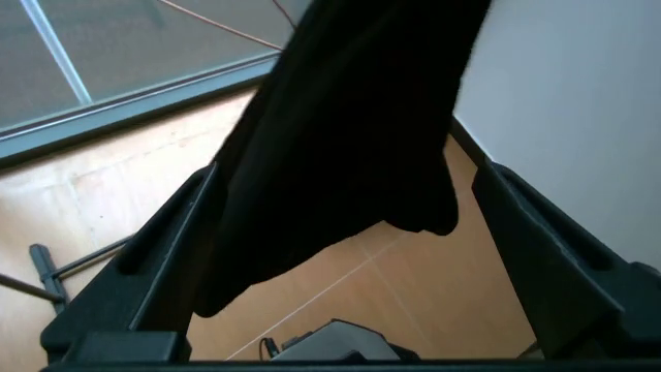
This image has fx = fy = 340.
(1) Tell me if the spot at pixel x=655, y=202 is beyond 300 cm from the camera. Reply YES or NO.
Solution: NO.
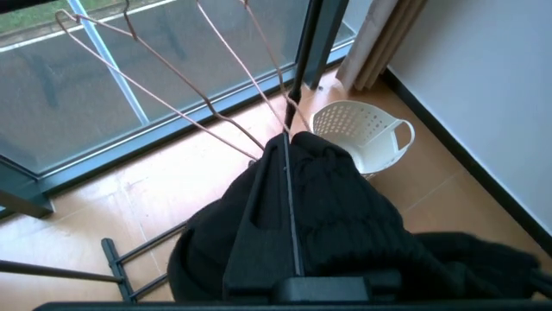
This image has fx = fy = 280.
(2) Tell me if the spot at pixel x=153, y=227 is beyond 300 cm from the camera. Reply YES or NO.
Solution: NO.
